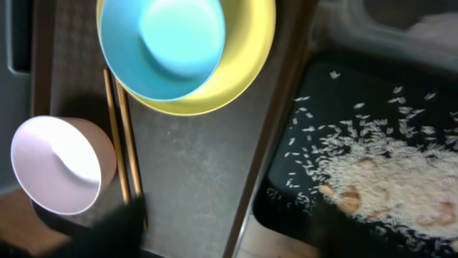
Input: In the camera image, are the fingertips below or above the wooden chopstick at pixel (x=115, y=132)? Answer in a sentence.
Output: In the camera image, the fingertips are below the wooden chopstick at pixel (x=115, y=132).
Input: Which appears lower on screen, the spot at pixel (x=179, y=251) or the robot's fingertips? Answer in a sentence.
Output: The spot at pixel (x=179, y=251) is lower in the photo.
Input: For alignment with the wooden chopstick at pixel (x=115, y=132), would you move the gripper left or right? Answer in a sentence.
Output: To line up with the wooden chopstick at pixel (x=115, y=132), the gripper must shift left.
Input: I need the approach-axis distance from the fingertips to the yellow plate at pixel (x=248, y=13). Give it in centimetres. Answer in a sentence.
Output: The approach-axis offset between the TCP and the yellow plate at pixel (x=248, y=13) is 18.4 cm.
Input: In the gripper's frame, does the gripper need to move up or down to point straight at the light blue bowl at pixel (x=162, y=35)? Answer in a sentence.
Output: For pointing at the light blue bowl at pixel (x=162, y=35), the required vertical shift in the end effector's frame is up.
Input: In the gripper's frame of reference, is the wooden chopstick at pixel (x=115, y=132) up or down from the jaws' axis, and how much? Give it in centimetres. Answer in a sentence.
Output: The gripper's vertical error to the wooden chopstick at pixel (x=115, y=132), expressed in its own frame, is 5.4 cm down.
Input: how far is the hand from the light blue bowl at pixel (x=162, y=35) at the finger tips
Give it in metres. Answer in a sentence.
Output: The distance separating the light blue bowl at pixel (x=162, y=35) from the fingertips is 0.220 m.
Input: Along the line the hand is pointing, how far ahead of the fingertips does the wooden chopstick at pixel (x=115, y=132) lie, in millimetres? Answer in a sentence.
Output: The gripper's remaining advance to be level with the wooden chopstick at pixel (x=115, y=132) is 189 mm.
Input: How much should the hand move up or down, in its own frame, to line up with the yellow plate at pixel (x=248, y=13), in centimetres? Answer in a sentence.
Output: The TCP, moving up or down in the gripper's frame to center on the yellow plate at pixel (x=248, y=13), needs to go 7.9 cm up.
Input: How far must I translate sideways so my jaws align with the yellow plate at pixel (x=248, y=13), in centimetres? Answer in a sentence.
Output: The left/right displacement of the yellow plate at pixel (x=248, y=13) relative to the tool tip is 2.0 cm right.
